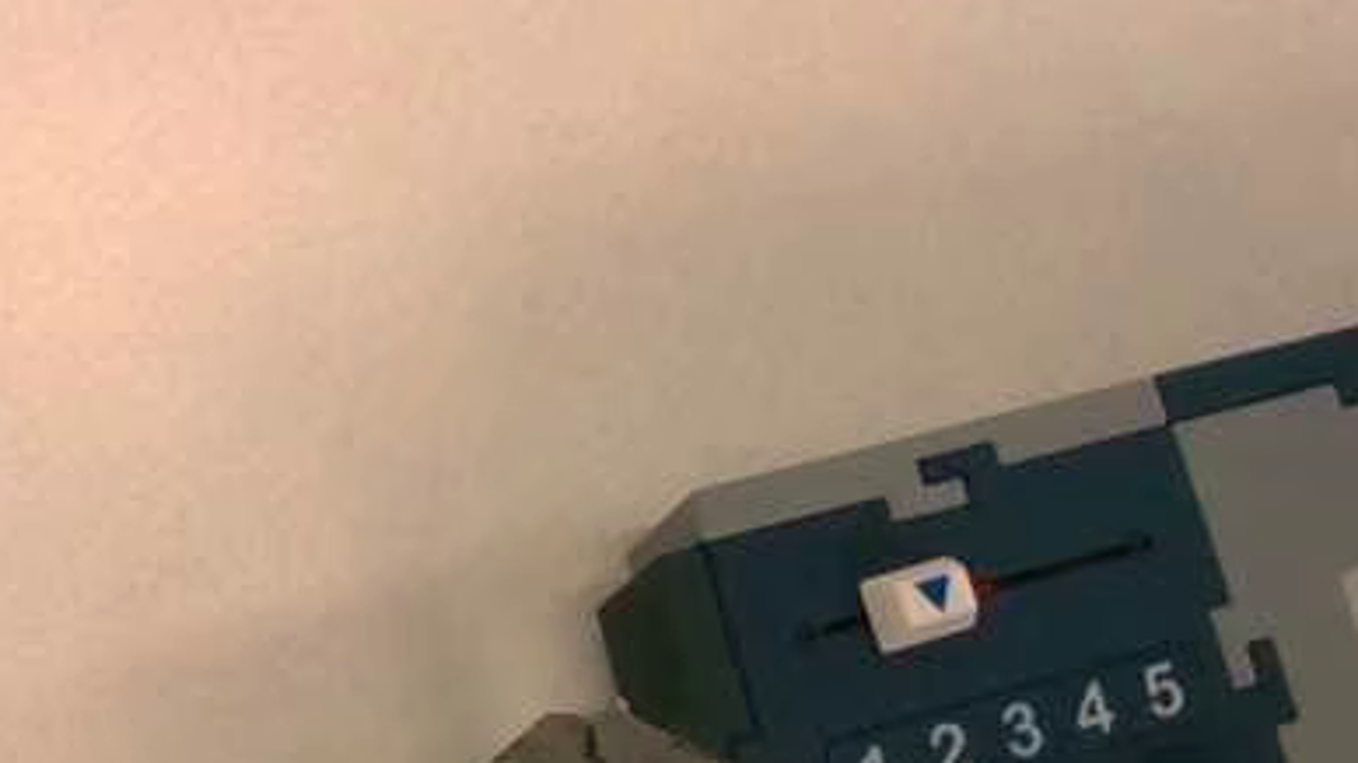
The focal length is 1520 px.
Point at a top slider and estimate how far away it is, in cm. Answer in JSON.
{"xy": [929, 600], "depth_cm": 27.5}
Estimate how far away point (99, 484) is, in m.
0.37
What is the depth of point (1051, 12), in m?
0.42
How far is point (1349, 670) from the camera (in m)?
0.29
